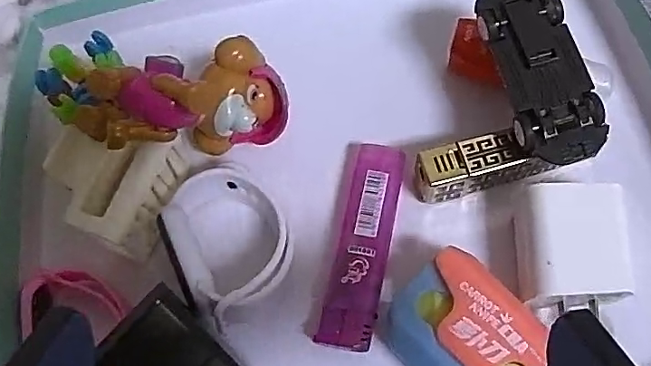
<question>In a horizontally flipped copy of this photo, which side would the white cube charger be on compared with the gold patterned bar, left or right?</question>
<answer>left</answer>
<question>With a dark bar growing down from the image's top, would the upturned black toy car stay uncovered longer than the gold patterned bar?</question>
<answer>no</answer>
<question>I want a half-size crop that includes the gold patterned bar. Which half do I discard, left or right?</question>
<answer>left</answer>
